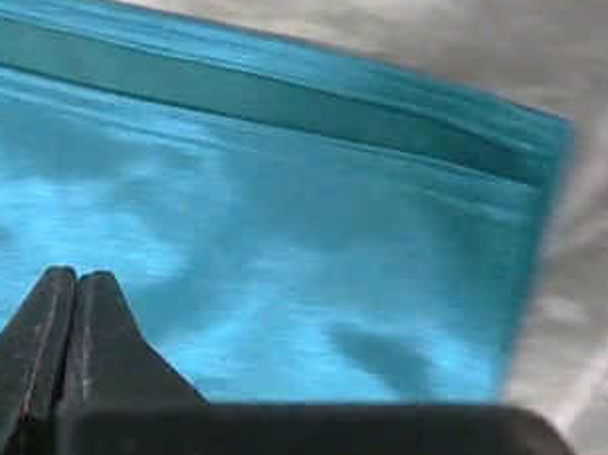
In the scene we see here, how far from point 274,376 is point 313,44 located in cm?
7.8

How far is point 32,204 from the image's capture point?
0.212m

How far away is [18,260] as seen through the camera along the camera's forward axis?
0.704ft

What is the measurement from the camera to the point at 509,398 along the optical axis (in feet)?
0.666

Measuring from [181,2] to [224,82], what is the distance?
0.022 metres

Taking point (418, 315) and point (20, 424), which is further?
point (418, 315)

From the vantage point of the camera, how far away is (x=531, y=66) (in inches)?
7.62

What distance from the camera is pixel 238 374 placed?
8.27 inches

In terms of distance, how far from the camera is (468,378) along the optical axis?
20.3cm

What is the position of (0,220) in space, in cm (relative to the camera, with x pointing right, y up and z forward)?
(-7.9, 0.1, 21.4)

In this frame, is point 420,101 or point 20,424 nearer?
point 20,424

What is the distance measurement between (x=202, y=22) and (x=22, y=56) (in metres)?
0.048

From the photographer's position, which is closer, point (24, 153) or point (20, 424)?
point (20, 424)

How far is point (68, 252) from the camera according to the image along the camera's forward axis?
21.3 centimetres

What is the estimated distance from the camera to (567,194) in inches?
7.71

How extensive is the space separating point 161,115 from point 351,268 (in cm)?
5.7

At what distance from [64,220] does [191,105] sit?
0.144ft

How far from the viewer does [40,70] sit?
20.7 cm

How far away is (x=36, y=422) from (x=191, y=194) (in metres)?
0.130

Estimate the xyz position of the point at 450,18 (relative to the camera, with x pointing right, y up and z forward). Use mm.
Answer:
(30, 45, 194)

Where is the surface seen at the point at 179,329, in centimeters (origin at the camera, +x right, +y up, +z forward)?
(-3.1, -2.5, 21.1)
